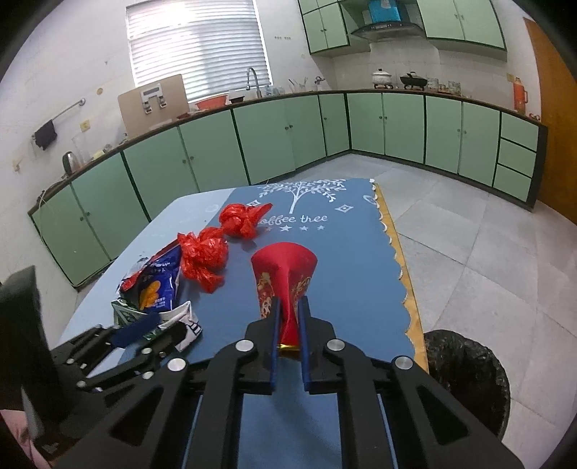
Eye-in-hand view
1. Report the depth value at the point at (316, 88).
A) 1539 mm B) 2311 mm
B
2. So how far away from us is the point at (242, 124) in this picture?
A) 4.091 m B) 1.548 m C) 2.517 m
B
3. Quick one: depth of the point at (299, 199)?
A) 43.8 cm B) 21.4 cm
A
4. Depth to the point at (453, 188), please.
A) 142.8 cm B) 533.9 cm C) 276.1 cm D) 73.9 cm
A
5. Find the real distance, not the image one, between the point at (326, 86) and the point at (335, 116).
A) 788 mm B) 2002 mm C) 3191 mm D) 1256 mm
A
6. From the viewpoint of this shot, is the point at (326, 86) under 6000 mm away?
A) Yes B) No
A
